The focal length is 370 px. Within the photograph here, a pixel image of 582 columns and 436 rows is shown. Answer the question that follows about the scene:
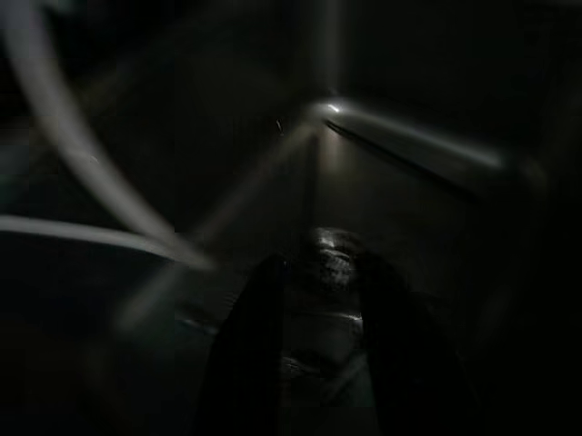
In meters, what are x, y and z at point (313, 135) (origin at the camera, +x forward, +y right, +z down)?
(0.507, 0.027, -0.111)

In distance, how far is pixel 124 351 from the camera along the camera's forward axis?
1.179 feet

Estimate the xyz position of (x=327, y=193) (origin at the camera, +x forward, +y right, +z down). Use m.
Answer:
(0.454, 0.042, -0.029)

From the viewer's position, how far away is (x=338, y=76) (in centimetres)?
49.3

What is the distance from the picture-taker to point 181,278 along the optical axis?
0.40 m

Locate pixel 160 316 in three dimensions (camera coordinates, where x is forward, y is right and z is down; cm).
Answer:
(38.0, -13.8, 10.3)

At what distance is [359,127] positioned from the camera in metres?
0.51

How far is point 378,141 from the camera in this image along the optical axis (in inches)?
19.30

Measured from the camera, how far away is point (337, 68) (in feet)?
1.59

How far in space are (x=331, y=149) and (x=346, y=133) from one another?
0.04m

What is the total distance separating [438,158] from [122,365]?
16.41 inches

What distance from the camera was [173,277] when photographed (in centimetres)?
40.0

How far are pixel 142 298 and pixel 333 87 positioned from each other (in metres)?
0.36

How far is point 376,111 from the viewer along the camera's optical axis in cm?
49.9

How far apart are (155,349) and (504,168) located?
0.43 meters

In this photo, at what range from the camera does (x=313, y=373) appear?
0.980 ft

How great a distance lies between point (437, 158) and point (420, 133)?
0.138 ft
